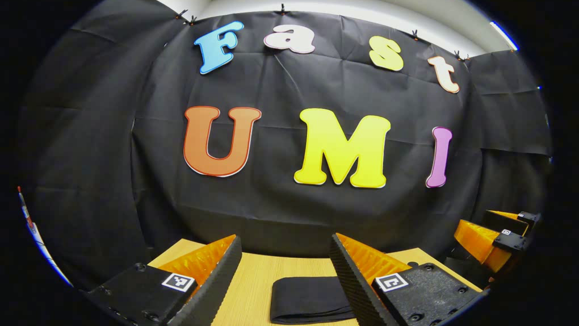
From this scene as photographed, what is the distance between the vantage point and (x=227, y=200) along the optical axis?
1.782 ft

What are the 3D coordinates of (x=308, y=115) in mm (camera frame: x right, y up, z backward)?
(57, 163, -524)

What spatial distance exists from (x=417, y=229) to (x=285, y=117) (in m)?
0.685

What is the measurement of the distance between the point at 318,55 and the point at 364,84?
0.198m

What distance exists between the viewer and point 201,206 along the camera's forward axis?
0.540 metres

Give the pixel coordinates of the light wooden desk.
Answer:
(245, 308)

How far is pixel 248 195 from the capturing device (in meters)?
0.541

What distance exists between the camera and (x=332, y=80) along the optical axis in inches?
20.56

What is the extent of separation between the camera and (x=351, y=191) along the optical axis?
54.0cm

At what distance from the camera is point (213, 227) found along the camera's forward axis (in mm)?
547

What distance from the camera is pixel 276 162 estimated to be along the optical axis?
536 mm

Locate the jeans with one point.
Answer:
(310, 300)

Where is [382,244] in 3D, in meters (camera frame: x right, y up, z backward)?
(0.340, -0.337, -0.540)

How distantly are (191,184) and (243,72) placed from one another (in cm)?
45.6

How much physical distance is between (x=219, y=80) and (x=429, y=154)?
0.781m

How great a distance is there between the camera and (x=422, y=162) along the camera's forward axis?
50.1cm
